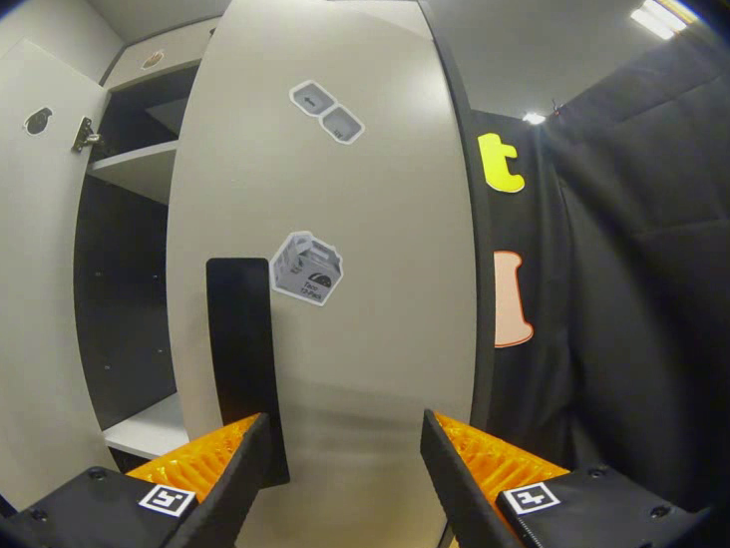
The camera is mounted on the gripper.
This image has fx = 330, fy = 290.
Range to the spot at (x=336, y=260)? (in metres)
0.295
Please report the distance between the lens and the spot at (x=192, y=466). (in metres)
0.084
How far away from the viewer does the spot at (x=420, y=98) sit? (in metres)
0.313
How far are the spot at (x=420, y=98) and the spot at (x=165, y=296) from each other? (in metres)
0.612
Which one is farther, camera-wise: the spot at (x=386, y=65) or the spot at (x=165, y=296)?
spot at (x=165, y=296)
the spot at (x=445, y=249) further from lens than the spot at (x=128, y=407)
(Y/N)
N
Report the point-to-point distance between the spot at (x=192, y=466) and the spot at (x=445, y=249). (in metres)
0.286
